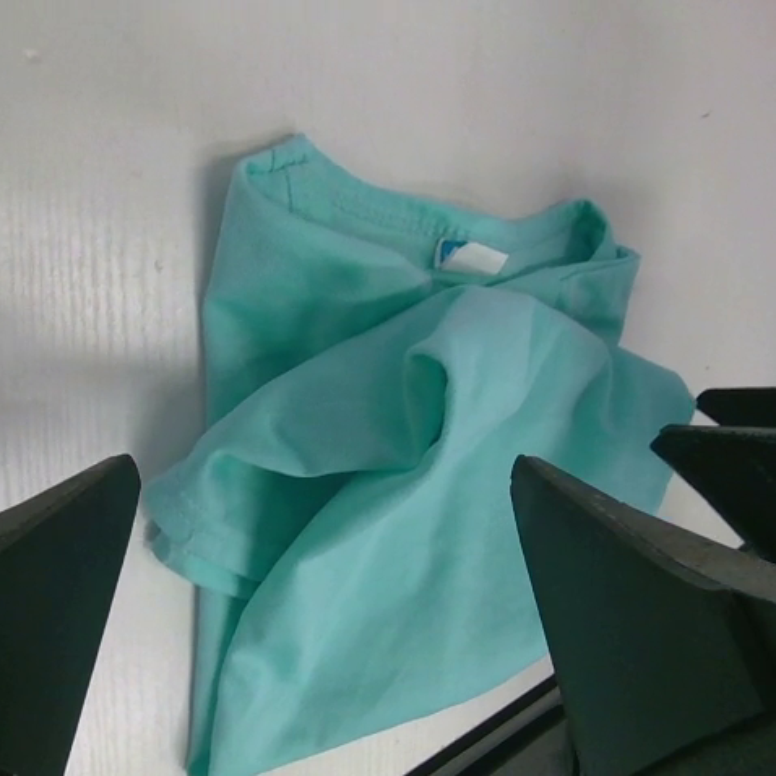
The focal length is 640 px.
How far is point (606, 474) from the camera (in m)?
0.295
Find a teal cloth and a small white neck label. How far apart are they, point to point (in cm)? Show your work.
Teal cloth: at (336, 508), depth ~ 19.9 cm
Small white neck label: at (471, 257), depth ~ 25.0 cm
Offset across the image ~ 10.4 cm
Depth offset = 25.0 - 19.9 = 5.1 cm
Distance = sqrt(offset across the image**2 + depth offset**2) = sqrt(10.4**2 + 5.1**2) = 11.6 cm
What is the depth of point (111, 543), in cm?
13.2
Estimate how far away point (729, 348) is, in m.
0.478
